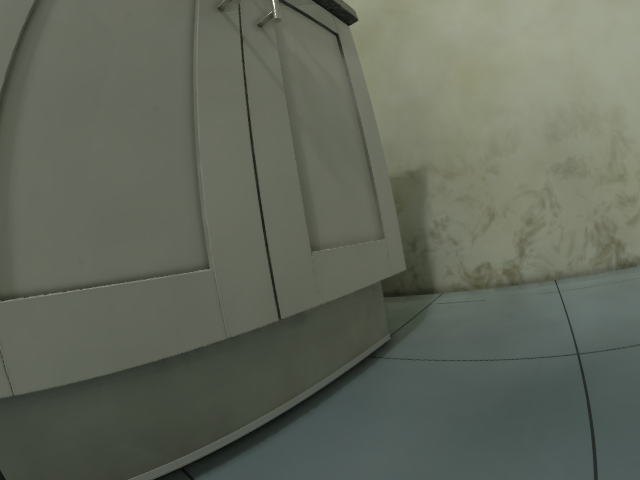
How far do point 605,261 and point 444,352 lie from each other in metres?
0.660

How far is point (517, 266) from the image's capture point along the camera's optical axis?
0.801 m

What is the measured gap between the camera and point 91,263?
19.1 cm

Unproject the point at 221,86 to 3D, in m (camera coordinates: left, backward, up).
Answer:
(0.116, -0.306, 0.180)

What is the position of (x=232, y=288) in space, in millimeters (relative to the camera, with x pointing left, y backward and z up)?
(87, -285, -48)

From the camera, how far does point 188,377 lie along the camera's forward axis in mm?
290

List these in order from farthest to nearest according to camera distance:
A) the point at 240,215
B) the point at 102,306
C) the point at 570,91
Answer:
the point at 570,91 > the point at 240,215 > the point at 102,306

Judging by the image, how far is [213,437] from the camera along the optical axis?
29.1cm

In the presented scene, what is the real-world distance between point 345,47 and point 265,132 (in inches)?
15.24

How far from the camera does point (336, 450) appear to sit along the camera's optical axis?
27.2 cm

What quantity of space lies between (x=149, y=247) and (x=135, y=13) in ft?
0.895

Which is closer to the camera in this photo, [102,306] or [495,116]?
[102,306]

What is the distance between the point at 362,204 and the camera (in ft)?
1.685

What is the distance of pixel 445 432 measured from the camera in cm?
25.9

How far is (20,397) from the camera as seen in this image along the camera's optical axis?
145mm

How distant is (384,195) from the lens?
568 mm

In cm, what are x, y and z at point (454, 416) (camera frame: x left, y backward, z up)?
(-15.8, -28.4, -20.7)

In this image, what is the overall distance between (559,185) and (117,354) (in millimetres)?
1051

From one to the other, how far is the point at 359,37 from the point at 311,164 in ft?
3.341

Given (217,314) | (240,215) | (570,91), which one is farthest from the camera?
(570,91)

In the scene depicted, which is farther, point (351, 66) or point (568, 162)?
point (568, 162)

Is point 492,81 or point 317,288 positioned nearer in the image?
point 317,288

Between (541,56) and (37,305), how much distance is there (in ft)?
4.050
